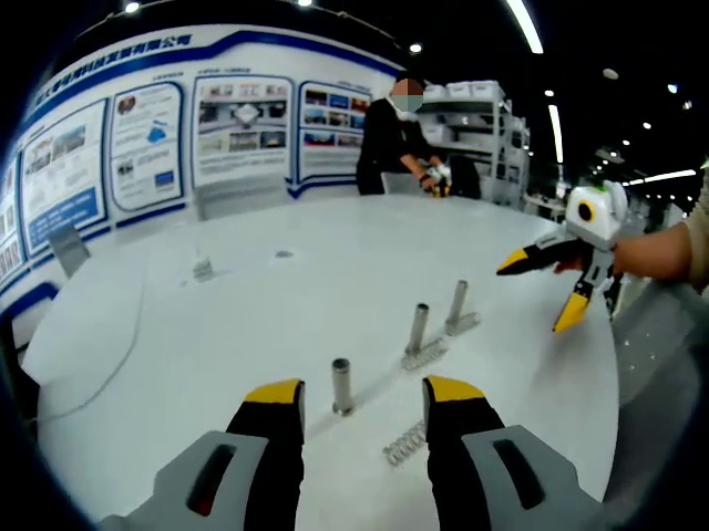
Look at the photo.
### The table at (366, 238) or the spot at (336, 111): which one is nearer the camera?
Should be the table at (366, 238).

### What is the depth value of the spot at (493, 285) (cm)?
35.9 centimeters, roughly.

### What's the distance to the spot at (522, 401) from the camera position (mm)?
That's 155 millimeters.

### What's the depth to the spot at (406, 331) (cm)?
Somewhere near 25.9 centimeters.

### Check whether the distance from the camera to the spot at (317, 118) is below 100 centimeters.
No.

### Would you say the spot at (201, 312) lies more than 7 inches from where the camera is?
Yes.

